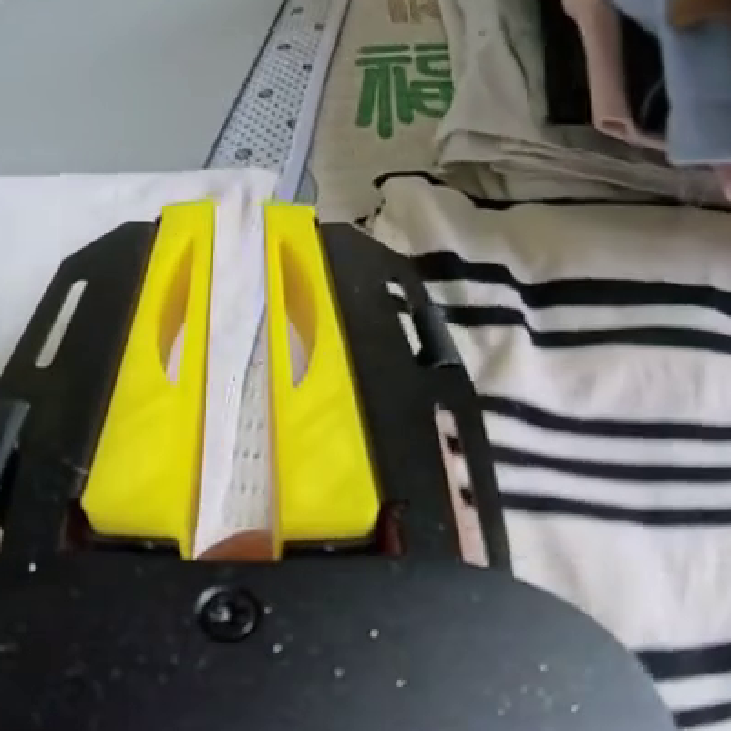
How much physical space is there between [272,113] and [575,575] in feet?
1.155

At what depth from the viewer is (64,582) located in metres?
0.050

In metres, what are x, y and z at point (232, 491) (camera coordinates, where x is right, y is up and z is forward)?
(-0.062, -0.063, 0.247)

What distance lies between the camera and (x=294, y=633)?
0.053m

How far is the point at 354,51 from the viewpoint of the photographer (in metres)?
0.400

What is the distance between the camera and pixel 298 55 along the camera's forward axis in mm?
391

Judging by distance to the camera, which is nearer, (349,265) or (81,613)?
(81,613)

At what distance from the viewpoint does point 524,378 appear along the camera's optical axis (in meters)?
0.235

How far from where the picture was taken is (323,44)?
0.400 metres

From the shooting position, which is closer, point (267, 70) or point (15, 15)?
point (267, 70)

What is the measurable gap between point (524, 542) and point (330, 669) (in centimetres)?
18.2

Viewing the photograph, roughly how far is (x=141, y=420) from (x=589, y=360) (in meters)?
0.224

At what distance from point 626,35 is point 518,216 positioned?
119 mm

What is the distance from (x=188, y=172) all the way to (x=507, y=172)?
0.704 feet

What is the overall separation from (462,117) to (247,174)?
14.8cm

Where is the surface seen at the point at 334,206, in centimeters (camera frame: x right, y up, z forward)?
(-1.8, 10.1, 32.1)

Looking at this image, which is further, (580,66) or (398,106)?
(398,106)

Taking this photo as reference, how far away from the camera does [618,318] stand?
25.3 cm

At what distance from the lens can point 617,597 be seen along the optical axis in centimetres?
20.5

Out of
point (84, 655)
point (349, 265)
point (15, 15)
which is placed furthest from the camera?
point (15, 15)

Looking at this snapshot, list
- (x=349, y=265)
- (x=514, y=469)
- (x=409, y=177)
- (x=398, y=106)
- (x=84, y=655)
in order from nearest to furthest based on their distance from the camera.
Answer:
1. (x=84, y=655)
2. (x=349, y=265)
3. (x=514, y=469)
4. (x=409, y=177)
5. (x=398, y=106)

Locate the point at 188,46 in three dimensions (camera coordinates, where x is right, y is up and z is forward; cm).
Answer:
(-16.3, 30.4, 40.4)

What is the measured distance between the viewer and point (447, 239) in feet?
0.861
